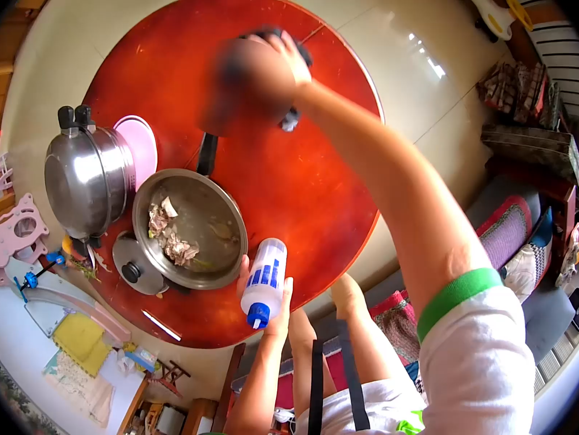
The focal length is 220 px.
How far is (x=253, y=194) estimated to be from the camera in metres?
0.461

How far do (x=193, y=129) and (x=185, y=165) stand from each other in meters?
0.078

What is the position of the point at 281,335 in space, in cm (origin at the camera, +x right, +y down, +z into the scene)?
(-1.4, 22.6, 38.6)

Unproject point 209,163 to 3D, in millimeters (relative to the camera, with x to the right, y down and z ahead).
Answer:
(-141, -94, 367)

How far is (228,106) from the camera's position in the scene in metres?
0.384

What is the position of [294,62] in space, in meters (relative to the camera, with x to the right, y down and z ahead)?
(0.009, -0.268, 0.319)

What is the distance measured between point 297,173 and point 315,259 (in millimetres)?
205

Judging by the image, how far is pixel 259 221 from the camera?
19.09 inches

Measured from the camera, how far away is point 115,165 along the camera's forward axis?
347 mm

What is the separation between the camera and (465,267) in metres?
0.116

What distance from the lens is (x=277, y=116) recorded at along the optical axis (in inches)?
15.07

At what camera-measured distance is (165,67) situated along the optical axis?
34.9cm

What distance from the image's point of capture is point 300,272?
0.526 meters

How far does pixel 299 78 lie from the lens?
0.325 m

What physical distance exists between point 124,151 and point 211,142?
227 millimetres
